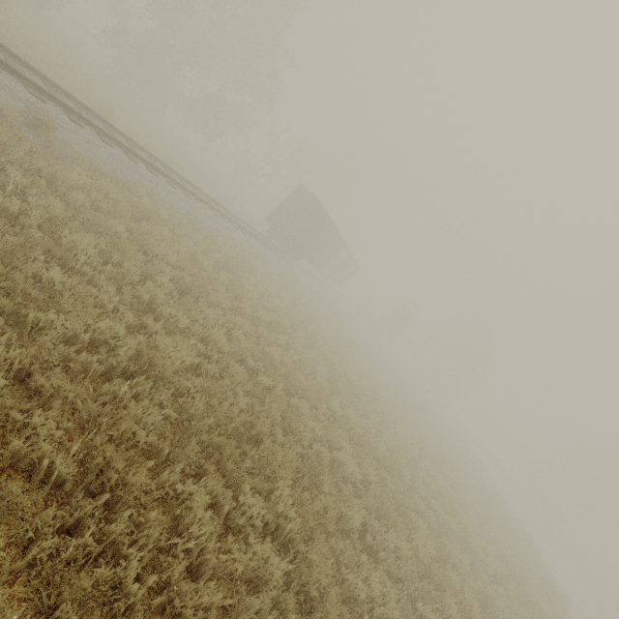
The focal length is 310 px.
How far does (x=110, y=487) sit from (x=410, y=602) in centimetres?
605

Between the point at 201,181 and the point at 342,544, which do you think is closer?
the point at 342,544

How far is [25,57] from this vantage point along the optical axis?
408 inches

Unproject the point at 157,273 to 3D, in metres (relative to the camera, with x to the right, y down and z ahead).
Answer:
(-3.46, -0.82, 7.03)

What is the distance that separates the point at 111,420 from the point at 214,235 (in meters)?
10.6

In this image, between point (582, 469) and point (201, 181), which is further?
point (582, 469)

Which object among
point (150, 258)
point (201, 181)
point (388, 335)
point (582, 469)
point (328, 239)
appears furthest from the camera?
point (582, 469)

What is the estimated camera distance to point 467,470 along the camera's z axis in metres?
22.7

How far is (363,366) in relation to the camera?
18.6m

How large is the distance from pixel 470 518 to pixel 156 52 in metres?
35.0

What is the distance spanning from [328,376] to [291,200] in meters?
15.2

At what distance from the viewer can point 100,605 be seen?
8.87ft

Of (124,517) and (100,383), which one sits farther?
(100,383)

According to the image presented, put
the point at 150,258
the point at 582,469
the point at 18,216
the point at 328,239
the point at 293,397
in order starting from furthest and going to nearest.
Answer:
1. the point at 582,469
2. the point at 328,239
3. the point at 293,397
4. the point at 150,258
5. the point at 18,216

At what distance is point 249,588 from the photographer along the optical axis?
11.4ft

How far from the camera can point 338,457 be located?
7.55 meters

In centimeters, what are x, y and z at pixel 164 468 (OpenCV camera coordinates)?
(-193, 213, 414)

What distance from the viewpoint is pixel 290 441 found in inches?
260

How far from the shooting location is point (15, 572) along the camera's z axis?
2283 mm

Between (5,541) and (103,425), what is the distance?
118cm
